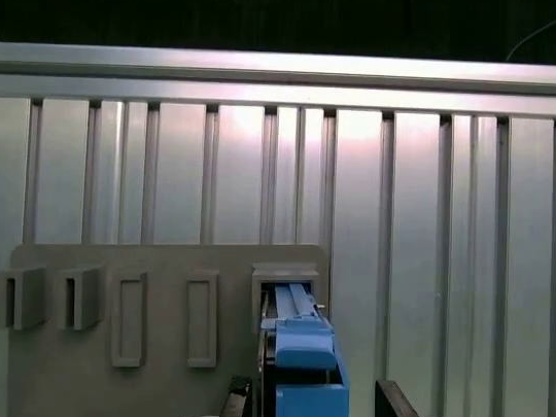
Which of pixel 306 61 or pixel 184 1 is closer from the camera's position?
pixel 306 61

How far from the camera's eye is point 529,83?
27.3cm

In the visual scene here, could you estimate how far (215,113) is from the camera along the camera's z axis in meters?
0.279

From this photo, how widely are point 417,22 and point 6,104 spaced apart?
3.488 feet

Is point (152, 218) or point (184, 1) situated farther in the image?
point (184, 1)

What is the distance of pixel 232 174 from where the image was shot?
0.898 feet

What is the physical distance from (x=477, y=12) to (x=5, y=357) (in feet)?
4.090

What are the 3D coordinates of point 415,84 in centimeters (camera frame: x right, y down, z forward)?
(9.5, -8.5, 27.8)

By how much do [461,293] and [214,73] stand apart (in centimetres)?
22.3

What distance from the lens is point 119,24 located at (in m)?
1.097

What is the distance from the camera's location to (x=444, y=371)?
0.269 metres

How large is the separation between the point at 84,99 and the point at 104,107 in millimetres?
15

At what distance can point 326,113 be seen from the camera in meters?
0.279

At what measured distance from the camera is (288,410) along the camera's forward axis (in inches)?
4.43

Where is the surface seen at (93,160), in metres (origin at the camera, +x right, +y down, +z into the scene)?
(-0.124, -0.033, 0.276)

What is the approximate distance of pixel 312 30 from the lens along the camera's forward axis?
107.9 cm

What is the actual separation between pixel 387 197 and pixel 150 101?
17.3 centimetres

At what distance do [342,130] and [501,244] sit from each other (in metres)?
0.134

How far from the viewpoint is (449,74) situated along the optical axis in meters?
0.274

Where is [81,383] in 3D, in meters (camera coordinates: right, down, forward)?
(-0.127, 0.113, 0.262)

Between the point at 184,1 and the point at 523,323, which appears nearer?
the point at 523,323
